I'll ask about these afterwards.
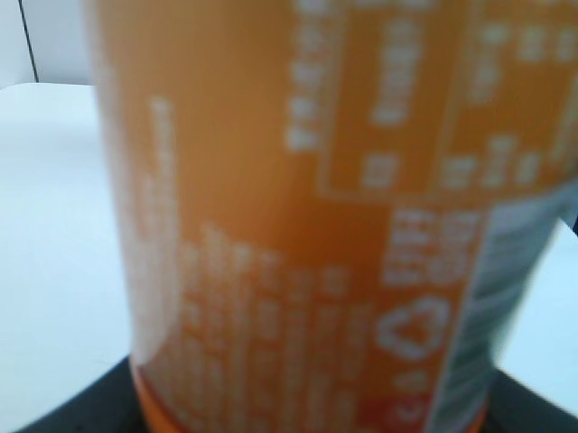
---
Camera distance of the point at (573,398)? Roughly 0.189 m
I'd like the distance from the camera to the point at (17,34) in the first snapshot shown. Roughly 0.604 m
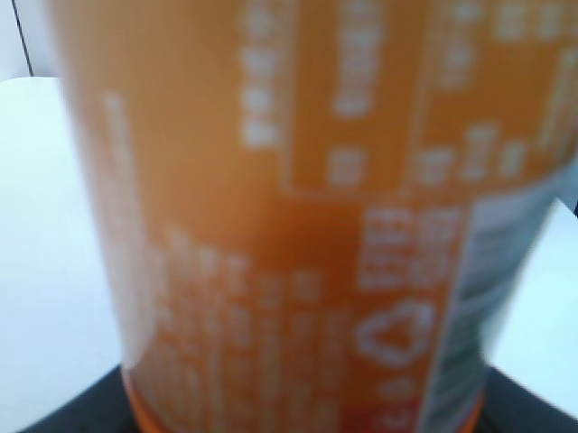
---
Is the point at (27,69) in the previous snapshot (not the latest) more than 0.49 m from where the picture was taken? Yes
